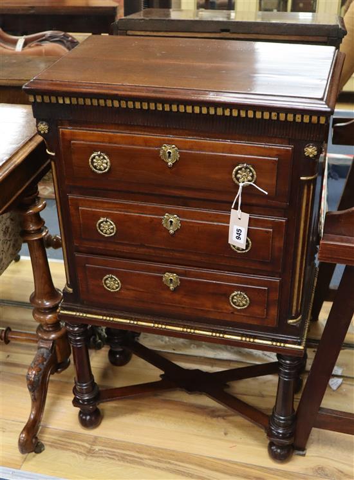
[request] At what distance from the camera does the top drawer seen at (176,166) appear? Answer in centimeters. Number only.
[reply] 159
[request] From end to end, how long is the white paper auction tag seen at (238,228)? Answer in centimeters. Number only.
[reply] 6
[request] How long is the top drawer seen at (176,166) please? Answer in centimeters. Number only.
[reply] 41
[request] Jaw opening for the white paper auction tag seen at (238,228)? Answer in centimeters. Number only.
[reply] 4
